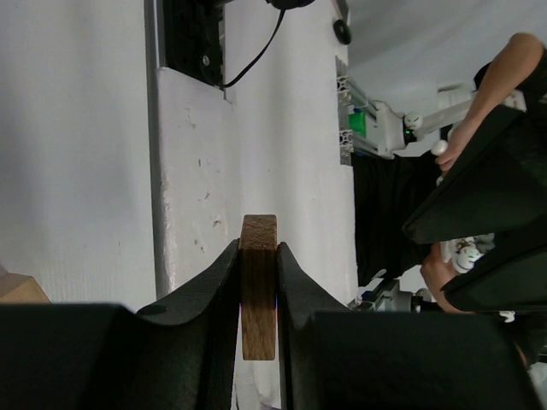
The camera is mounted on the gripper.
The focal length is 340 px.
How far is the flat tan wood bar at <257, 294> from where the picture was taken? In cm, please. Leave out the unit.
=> 12.8
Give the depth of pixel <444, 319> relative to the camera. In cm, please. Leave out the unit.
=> 3.4
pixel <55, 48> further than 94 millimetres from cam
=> Yep
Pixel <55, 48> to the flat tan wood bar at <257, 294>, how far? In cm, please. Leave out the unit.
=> 22.1
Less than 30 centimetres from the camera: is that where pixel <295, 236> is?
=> Nope
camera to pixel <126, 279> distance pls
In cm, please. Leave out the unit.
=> 26.6
